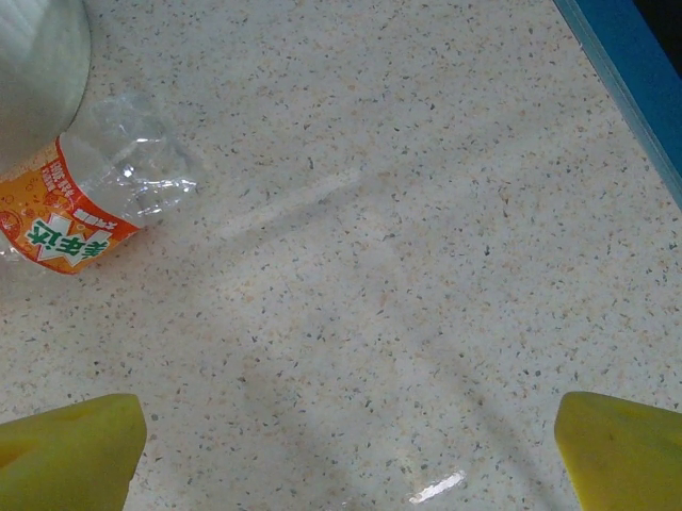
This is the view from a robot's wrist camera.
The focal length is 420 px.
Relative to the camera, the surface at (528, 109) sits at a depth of 27 centimetres.
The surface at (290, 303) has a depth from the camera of 24 centimetres.
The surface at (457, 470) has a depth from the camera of 23 centimetres.
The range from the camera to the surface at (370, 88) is 26 centimetres.
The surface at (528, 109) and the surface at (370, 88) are 10 centimetres apart.
